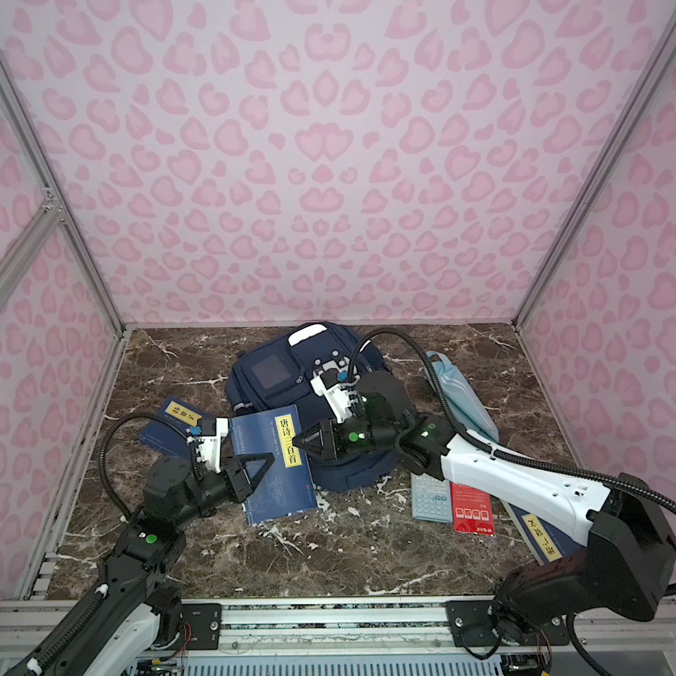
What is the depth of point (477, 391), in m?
1.066
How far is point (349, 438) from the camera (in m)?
0.679
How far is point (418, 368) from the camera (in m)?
1.127
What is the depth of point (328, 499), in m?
0.903
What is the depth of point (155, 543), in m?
0.597
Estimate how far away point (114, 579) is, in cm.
54.0
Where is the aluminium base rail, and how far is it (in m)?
(414, 624), 0.764 m
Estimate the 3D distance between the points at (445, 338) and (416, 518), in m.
0.539
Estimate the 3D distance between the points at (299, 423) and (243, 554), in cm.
30.3
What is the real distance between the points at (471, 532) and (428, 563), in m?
0.115
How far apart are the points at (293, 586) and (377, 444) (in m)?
0.350
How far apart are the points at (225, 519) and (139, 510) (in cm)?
28.3
